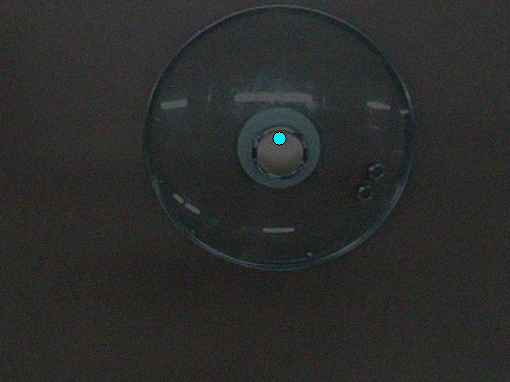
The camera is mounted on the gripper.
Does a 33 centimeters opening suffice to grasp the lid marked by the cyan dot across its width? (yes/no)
yes
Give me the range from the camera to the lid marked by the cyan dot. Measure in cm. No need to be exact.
54
